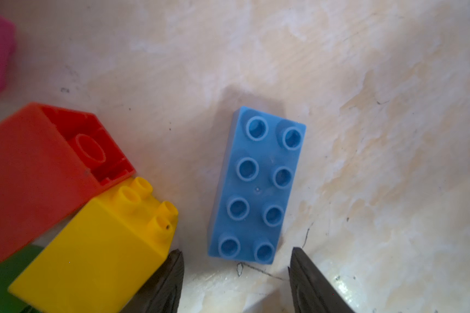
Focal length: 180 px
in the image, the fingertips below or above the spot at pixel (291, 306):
Above.
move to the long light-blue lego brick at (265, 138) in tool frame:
1 centimeter right, then 6 centimeters up, then 1 centimeter forward.
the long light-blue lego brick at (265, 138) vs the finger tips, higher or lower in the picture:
Higher.
